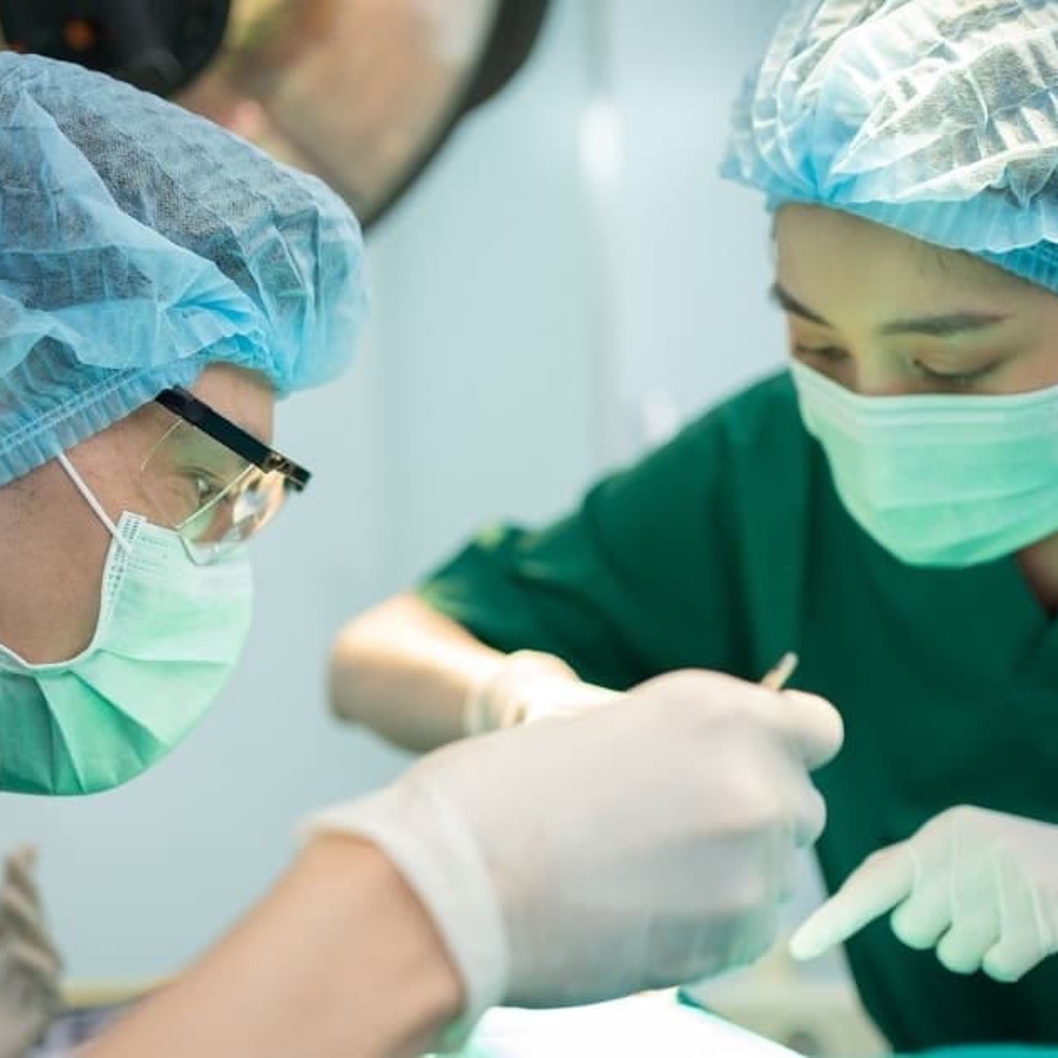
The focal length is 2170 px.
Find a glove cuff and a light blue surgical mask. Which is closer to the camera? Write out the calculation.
Glove cuff: pixel (435, 880), depth ≈ 64.3 cm
Light blue surgical mask: pixel (967, 460), depth ≈ 97.9 cm
Depths: 64.3 < 97.9
Closer to the camera: glove cuff
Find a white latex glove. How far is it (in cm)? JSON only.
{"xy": [607, 839], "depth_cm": 67.9}
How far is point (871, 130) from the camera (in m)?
0.89
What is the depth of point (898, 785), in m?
1.10
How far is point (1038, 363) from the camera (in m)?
0.96
